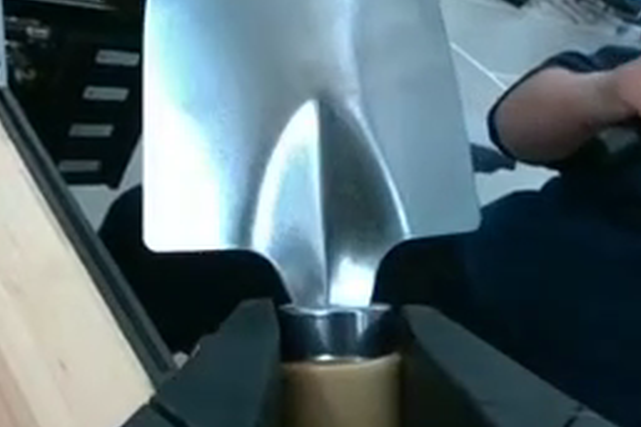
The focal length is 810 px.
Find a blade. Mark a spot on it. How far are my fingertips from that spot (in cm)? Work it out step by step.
Where the fingertips would meet: at (341, 339), depth: about 11.0 cm
Blade: at (305, 148), depth: about 11.7 cm
Forward = object depth - fingertip depth = 11.7 - 11.0 = 0.7 cm
Right of the fingertips: about -0.4 cm
Down from the fingertips: about -2.6 cm
Distance = sqrt(forward^2 + right^2 + down^2) = sqrt(0.7^2 + (-0.4)^2 + (-2.6)^2) = 2.7 cm
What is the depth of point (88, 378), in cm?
41.6
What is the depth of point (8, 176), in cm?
52.3
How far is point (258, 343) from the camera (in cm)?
9.2
